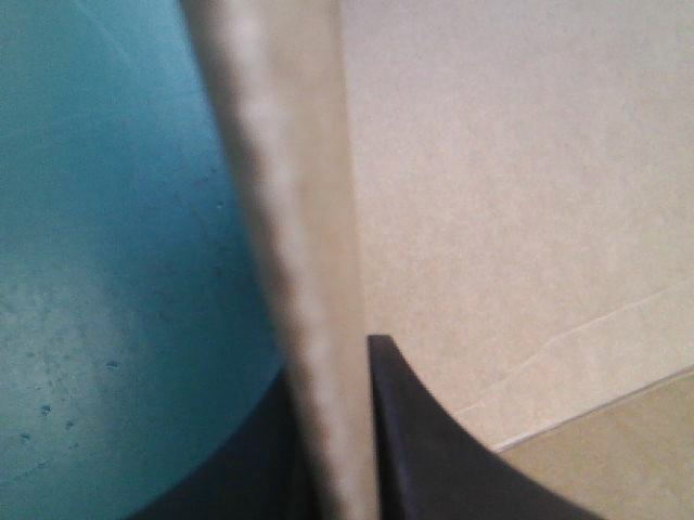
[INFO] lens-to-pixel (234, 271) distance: 21.8 cm
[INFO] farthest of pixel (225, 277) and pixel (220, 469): pixel (225, 277)
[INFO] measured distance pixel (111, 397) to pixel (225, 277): 6.5 cm
